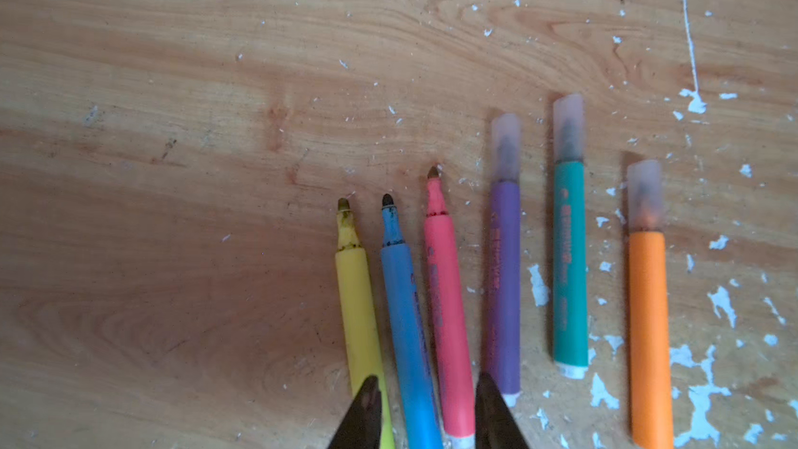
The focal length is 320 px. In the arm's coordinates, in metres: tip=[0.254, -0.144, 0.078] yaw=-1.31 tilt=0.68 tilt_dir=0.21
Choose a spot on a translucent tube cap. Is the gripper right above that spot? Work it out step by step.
Translucent tube cap: pixel (644, 173)
Where the gripper would land: (414, 354)
Error right in the image ≈ 0.125 m
Error up in the image ≈ 0.084 m
Image right, in the arm's axes = (cos(yaw), sin(yaw)) = (cos(-1.31), sin(-1.31)) = (0.258, -0.966)
Image up, in the arm's axes = (-sin(yaw), cos(yaw)) = (0.966, 0.258)
Move = error right × image right + error up × image up = 0.125 × (0.258, -0.966) + 0.084 × (0.966, 0.258) = (0.113, -0.099) m
Goal = tip + move = (0.254, -0.144) + (0.113, -0.099) = (0.367, -0.243) m
Length of the move = √(0.113² + (-0.099)²) = 0.150 m
Lined up (within 0.02 m)? 0.150 ≥ 0.02, so no
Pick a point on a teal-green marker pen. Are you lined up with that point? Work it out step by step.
Teal-green marker pen: pixel (571, 316)
Where the gripper would land: (414, 354)
Error right in the image ≈ 0.075 m
Error up in the image ≈ 0.015 m
Image right, in the arm's axes = (cos(yaw), sin(yaw)) = (cos(-1.31), sin(-1.31)) = (0.258, -0.966)
Image up, in the arm's axes = (-sin(yaw), cos(yaw)) = (0.966, 0.258)
Move = error right × image right + error up × image up = 0.075 × (0.258, -0.966) + 0.015 × (0.966, 0.258) = (0.034, -0.069) m
Goal = tip + move = (0.254, -0.144) + (0.034, -0.069) = (0.288, -0.213) m
Length of the move = √(0.034² + (-0.069)²) = 0.077 m
Lined up (within 0.02 m)? 0.077 ≥ 0.02, so no
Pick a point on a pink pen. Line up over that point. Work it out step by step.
Pink pen: pixel (457, 382)
Where the gripper would land: (414, 354)
Error right in the image ≈ 0.020 m
Error up in the image ≈ -0.011 m
Image right, in the arm's axes = (cos(yaw), sin(yaw)) = (cos(-1.31), sin(-1.31)) = (0.258, -0.966)
Image up, in the arm's axes = (-sin(yaw), cos(yaw)) = (0.966, 0.258)
Move = error right × image right + error up × image up = 0.020 × (0.258, -0.966) + (-0.011) × (0.966, 0.258) = (-0.005, -0.022) m
Goal = tip + move = (0.254, -0.144) + (-0.005, -0.022) = (0.249, -0.166) m
Length of the move = √((-0.005)² + (-0.022)²) = 0.023 m
Lined up before the move (within 0.02 m)? 0.023 ≥ 0.02, so no
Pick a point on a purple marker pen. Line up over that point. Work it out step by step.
Purple marker pen: pixel (504, 127)
Where the gripper would land: (414, 354)
Error right in the image ≈ 0.049 m
Error up in the image ≈ 0.106 m
Image right, in the arm's axes = (cos(yaw), sin(yaw)) = (cos(-1.31), sin(-1.31)) = (0.258, -0.966)
Image up, in the arm's axes = (-sin(yaw), cos(yaw)) = (0.966, 0.258)
Move = error right × image right + error up × image up = 0.049 × (0.258, -0.966) + 0.106 × (0.966, 0.258) = (0.115, -0.020) m
Goal = tip + move = (0.254, -0.144) + (0.115, -0.020) = (0.369, -0.164) m
Length of the move = √(0.115² + (-0.020)²) = 0.117 m
Lined up before the move (within 0.02 m)? 0.117 ≥ 0.02, so no
